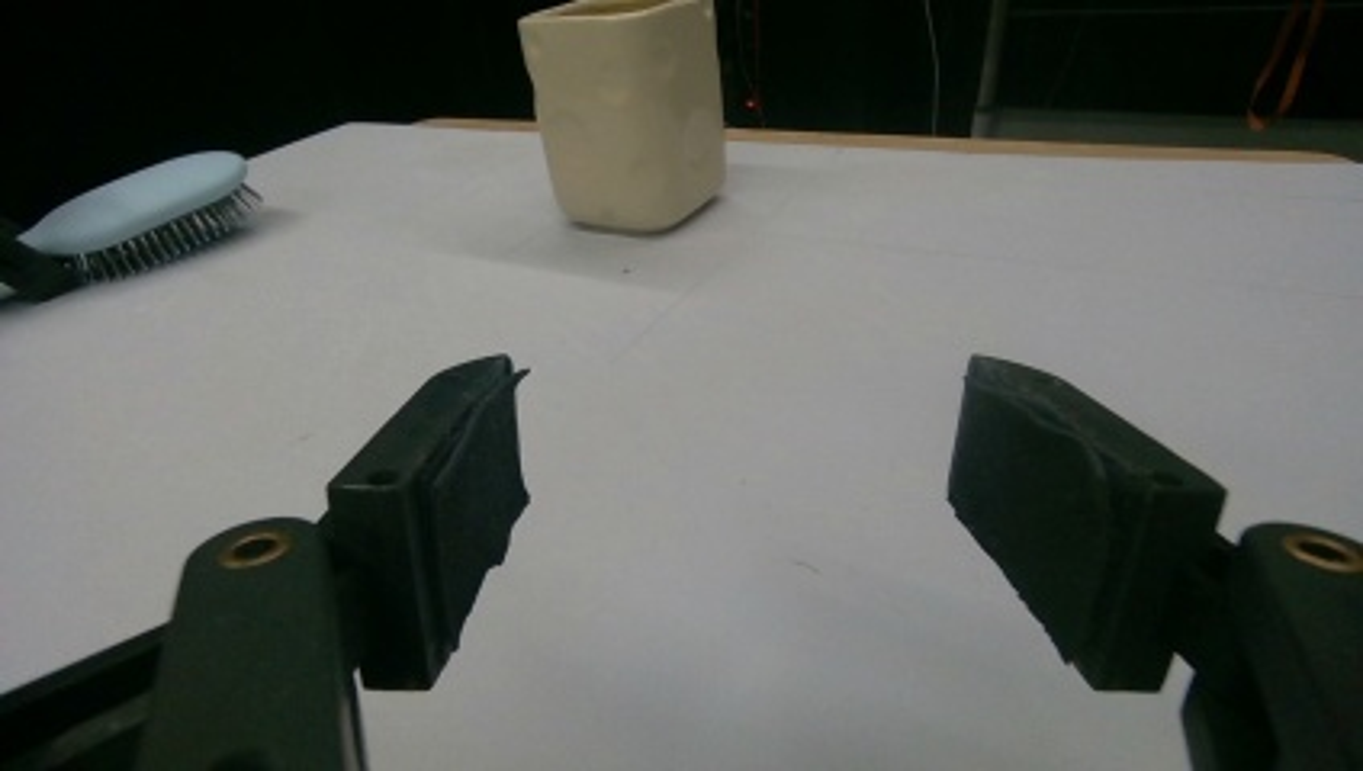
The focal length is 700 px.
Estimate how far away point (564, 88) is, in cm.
34.1
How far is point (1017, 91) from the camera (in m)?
1.551
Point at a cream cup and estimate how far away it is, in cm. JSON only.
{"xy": [628, 110], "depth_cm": 33.1}
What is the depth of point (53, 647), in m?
0.185
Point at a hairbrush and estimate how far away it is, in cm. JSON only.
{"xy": [136, 200], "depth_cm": 41.6}
